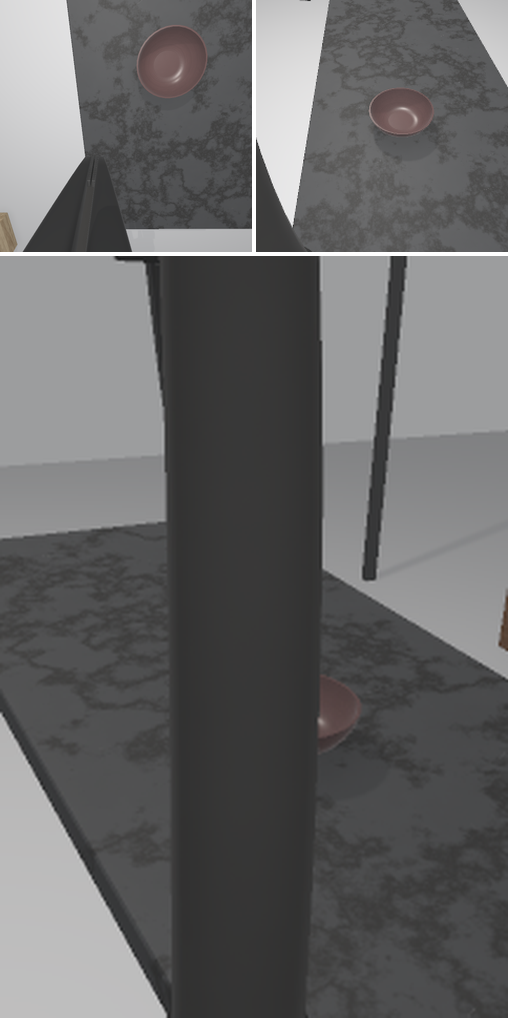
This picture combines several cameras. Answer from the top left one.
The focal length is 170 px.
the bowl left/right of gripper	Right
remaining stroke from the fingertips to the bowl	12 inches
